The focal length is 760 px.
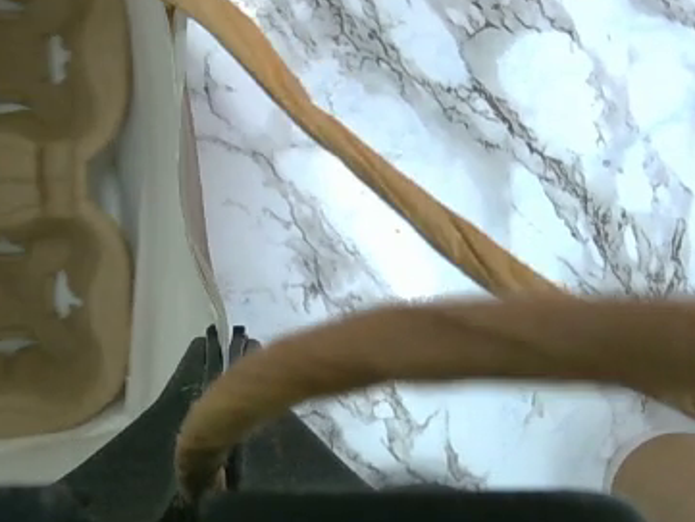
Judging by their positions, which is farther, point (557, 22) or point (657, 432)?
point (657, 432)

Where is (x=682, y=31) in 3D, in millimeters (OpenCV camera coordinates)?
(159, -110, 379)

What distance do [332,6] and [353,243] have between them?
112 millimetres

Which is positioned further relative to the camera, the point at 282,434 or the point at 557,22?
the point at 557,22

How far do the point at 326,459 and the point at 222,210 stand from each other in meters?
0.283

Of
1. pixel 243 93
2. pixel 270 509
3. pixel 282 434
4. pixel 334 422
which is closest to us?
pixel 270 509

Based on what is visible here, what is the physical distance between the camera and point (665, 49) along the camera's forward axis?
0.379 metres

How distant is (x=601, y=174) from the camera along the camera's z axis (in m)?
0.384

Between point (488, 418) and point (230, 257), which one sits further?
point (488, 418)

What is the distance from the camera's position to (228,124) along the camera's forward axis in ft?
1.158

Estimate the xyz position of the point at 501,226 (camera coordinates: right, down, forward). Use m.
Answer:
(0.074, -0.017, 0.381)

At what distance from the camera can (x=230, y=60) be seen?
1.148 feet

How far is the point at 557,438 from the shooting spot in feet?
1.322

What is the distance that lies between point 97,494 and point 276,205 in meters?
0.294

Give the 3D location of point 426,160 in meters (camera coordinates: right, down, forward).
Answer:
(0.037, -0.048, 0.370)

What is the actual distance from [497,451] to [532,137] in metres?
0.159

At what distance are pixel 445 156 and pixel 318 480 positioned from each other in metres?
0.305

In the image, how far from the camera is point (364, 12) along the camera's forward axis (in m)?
0.354

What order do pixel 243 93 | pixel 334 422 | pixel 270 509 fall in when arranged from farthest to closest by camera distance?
pixel 334 422
pixel 243 93
pixel 270 509

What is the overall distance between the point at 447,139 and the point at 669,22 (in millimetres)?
120

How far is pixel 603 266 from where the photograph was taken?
392 mm

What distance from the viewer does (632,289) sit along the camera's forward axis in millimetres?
396

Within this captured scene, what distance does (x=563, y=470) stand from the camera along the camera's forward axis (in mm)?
406
